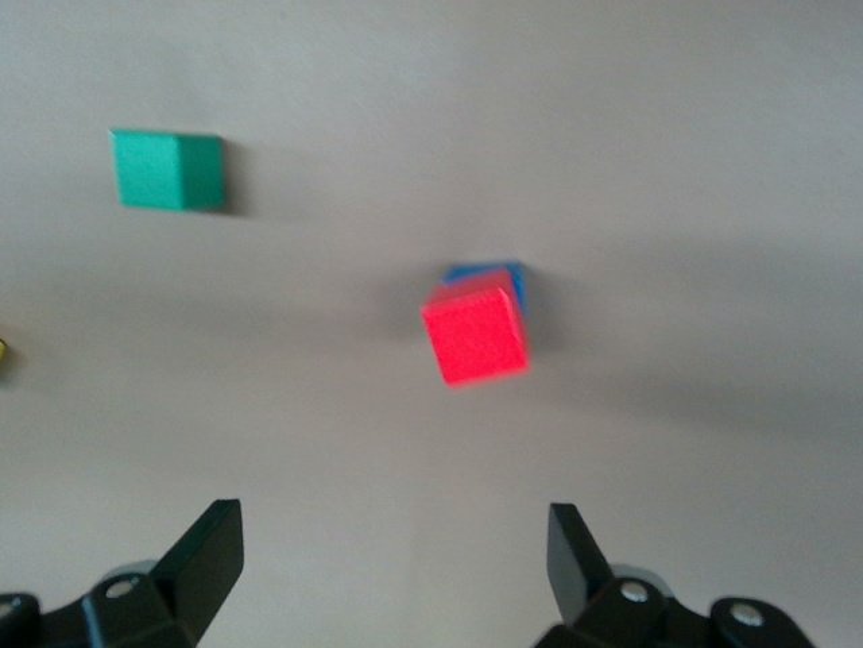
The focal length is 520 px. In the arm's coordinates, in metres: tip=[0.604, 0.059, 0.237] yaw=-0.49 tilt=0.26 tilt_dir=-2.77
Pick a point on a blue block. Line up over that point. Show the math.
Blue block: at (460, 270)
Where the gripper would land: (456, 352)
Gap right in the image ~ -0.008 m
Gap up in the image ~ 0.031 m
Image right, in the arm's axes = (cos(yaw), sin(yaw)) = (cos(-0.49), sin(-0.49)) = (0.882, -0.471)
Image up, in the arm's axes = (-sin(yaw), cos(yaw)) = (0.471, 0.882)
Move = gap right * image right + gap up * image up = -0.008 * (0.882, -0.471) + 0.031 * (0.471, 0.882) = (0.008, 0.031) m
New position = tip + move = (0.604, 0.059) + (0.008, 0.031) = (0.612, 0.090) m
Length of the move = sqrt(0.008**2 + 0.031**2) = 0.032 m
Lined up to begin with (within 0.02 m)? 0.032 >= 0.02, so no
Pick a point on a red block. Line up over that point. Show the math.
Red block: at (472, 316)
Where the gripper would land: (456, 352)
Gap right in the image ~ 0.008 m
Gap up in the image ~ 0.023 m
Image right, in the arm's axes = (cos(yaw), sin(yaw)) = (cos(-0.49), sin(-0.49)) = (0.882, -0.471)
Image up, in the arm's axes = (-sin(yaw), cos(yaw)) = (0.471, 0.882)
Move = gap right * image right + gap up * image up = 0.008 * (0.882, -0.471) + 0.023 * (0.471, 0.882) = (0.018, 0.017) m
New position = tip + move = (0.604, 0.059) + (0.018, 0.017) = (0.622, 0.076) m
Length of the move = sqrt(0.018**2 + 0.017**2) = 0.025 m
Lined up to begin with (within 0.02 m)? 0.025 >= 0.02, so no
